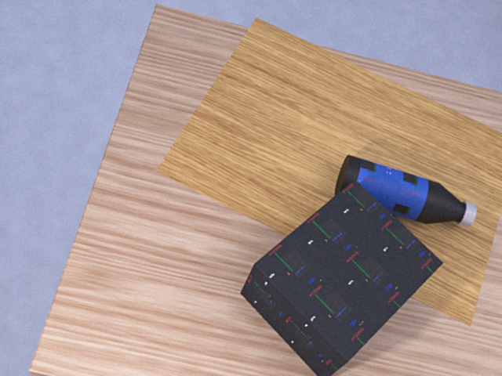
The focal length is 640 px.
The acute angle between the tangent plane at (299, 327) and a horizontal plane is 90°.
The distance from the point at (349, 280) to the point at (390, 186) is 0.163 m.
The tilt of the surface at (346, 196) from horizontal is 0°.
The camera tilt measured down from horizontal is 59°.
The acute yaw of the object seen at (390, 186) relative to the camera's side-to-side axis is 14°.
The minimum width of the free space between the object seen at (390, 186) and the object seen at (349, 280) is 0.014 m.
